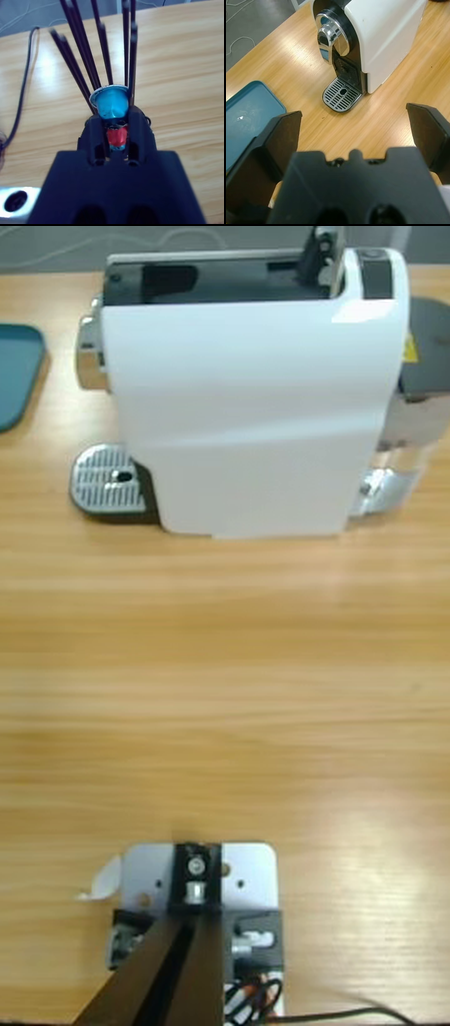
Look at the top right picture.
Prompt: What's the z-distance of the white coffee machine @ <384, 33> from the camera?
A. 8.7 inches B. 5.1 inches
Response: A

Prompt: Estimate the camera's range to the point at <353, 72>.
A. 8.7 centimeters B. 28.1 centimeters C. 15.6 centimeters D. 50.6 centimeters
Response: B

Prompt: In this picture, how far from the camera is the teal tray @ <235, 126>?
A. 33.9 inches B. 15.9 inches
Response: B

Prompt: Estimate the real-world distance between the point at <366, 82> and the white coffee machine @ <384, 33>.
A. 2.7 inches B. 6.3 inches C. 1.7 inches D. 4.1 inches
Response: D

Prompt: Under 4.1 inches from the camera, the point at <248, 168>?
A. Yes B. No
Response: A

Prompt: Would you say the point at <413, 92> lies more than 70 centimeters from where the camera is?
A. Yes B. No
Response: B

